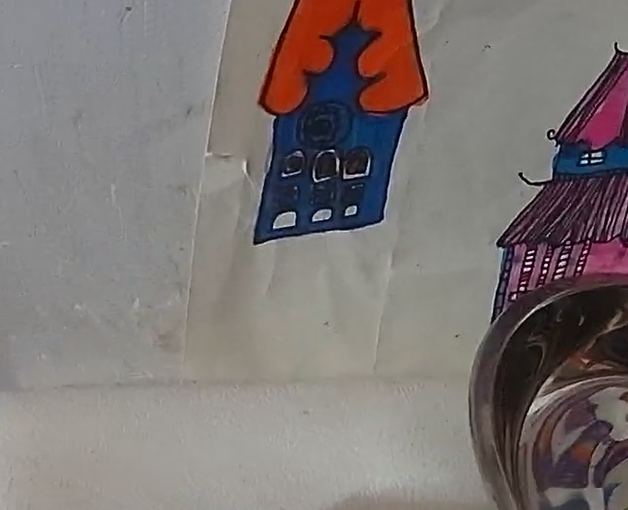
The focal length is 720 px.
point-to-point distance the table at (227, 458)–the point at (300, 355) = 1.7 inches
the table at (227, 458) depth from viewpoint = 7.6 inches
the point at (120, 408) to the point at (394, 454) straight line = 3.2 inches
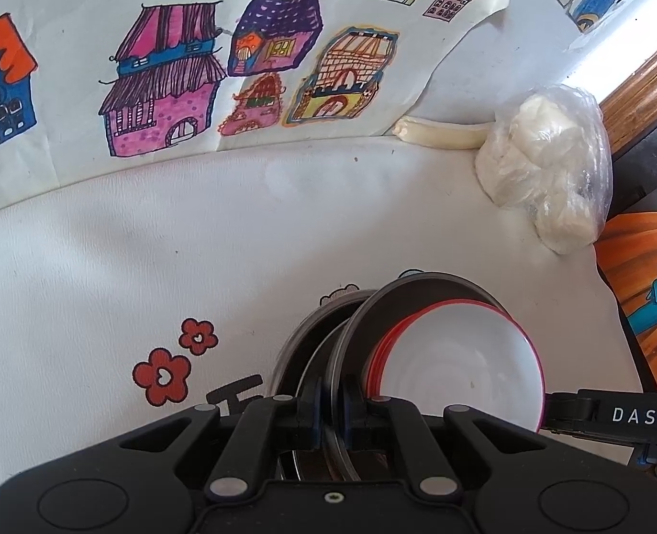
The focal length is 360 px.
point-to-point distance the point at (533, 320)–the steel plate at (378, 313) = 10.4 inches
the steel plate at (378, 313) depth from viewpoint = 6.0 inches
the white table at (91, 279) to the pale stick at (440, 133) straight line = 14.3 inches
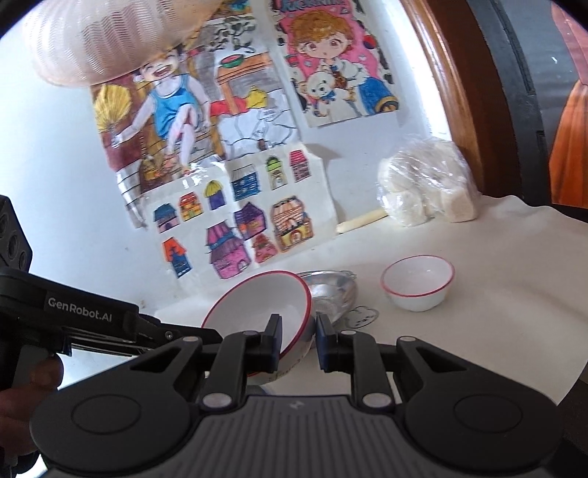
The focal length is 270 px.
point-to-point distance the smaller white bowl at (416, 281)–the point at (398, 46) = 24.4 inches
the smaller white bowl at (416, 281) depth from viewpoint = 12.5 inches
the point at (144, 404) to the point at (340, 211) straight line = 22.4 inches
